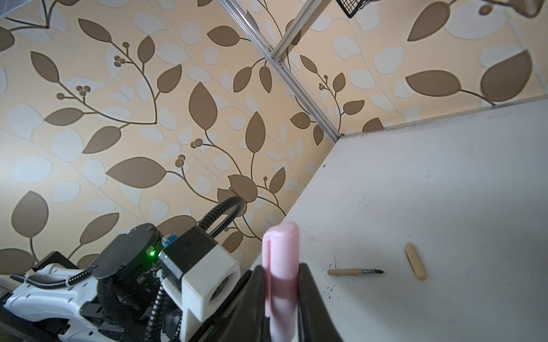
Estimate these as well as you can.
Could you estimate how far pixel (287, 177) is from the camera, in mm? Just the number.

826

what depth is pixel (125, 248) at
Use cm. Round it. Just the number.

19

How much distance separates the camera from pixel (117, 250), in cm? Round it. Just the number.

19

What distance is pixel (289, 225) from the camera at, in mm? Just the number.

86

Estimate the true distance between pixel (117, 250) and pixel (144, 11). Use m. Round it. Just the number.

0.75

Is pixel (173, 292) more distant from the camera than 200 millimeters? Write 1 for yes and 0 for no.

0

